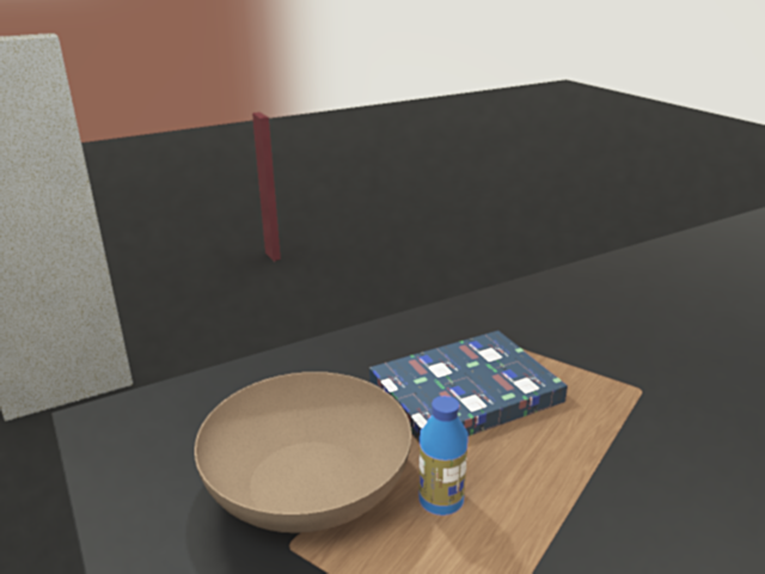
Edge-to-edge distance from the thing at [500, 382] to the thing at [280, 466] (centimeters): 4.2
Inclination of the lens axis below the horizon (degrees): 27
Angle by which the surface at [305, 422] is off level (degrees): 38
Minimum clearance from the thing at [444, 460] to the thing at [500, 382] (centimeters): 5.7
